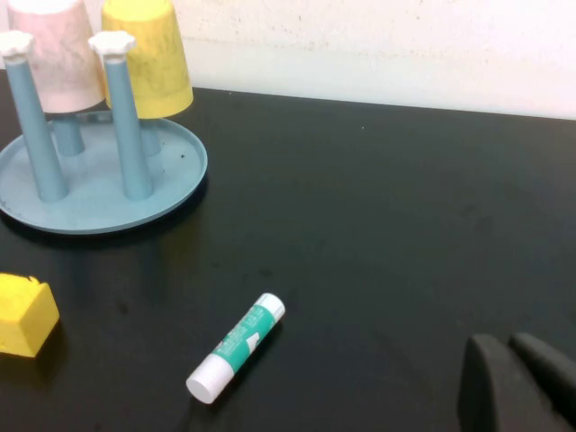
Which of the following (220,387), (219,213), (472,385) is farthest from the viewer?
(219,213)

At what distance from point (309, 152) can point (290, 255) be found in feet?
0.487

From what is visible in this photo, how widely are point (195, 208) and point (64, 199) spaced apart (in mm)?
114

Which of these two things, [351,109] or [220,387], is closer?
[220,387]

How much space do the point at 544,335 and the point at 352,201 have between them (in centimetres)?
18.9

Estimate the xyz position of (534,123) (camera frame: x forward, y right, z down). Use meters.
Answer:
(0.610, 0.282, -0.109)

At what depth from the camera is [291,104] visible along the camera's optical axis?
2.032 feet

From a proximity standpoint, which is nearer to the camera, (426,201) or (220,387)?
(220,387)

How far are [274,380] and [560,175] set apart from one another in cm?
36.8

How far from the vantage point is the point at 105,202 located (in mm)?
478

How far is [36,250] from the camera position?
1.407 ft

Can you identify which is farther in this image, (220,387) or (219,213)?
(219,213)

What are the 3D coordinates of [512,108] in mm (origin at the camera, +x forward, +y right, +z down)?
(623, 263, -129)

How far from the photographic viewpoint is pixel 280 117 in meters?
0.599

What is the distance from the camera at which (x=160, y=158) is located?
53.5cm

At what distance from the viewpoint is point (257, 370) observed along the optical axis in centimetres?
35.2

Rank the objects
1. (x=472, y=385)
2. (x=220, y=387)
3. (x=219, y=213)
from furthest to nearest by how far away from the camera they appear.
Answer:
(x=219, y=213) → (x=220, y=387) → (x=472, y=385)

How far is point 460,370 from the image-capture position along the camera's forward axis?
0.363 m

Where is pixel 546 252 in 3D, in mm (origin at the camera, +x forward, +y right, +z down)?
(453, 219, 26)

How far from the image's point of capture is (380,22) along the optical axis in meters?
0.584

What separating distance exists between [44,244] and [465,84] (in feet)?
1.527

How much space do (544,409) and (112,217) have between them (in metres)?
0.422

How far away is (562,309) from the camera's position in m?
0.406
